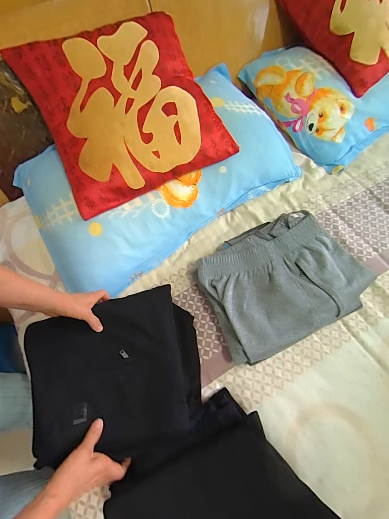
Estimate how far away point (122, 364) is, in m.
0.459
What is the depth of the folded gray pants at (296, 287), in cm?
54.2
